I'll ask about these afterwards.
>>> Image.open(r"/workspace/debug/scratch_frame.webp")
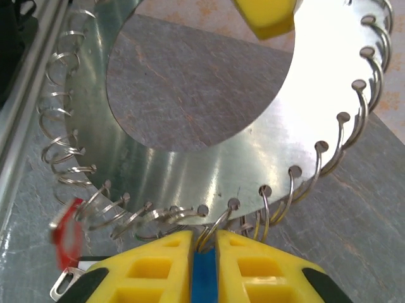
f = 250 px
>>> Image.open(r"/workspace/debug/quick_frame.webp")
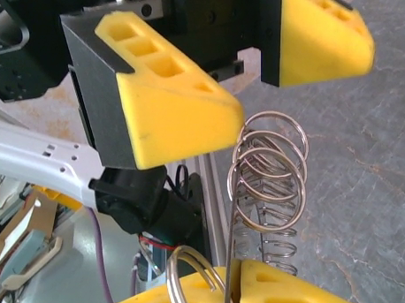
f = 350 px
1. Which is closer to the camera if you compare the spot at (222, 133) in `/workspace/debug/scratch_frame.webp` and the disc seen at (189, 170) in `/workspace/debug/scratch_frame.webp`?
the disc seen at (189, 170) in `/workspace/debug/scratch_frame.webp`
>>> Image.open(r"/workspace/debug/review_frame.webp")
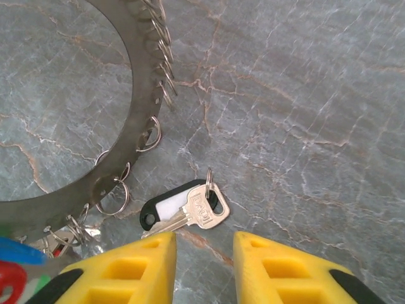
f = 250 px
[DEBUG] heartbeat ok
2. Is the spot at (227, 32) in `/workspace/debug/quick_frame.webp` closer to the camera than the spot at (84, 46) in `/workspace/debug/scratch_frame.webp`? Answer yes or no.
no
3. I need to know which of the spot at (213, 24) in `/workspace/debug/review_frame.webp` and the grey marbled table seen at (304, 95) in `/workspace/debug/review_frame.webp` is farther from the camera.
the spot at (213, 24) in `/workspace/debug/review_frame.webp`
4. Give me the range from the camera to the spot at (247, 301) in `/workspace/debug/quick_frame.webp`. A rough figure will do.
7 cm
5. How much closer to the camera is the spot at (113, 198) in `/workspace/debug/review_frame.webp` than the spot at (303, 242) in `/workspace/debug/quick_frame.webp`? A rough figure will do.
19 cm
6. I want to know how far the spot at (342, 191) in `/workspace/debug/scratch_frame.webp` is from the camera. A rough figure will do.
37 cm
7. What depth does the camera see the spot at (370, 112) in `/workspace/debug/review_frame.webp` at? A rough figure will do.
15 cm
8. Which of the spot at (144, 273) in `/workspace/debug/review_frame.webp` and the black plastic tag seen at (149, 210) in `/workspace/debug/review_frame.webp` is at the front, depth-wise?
the spot at (144, 273) in `/workspace/debug/review_frame.webp`
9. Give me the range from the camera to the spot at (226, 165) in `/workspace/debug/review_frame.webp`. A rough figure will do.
15 cm
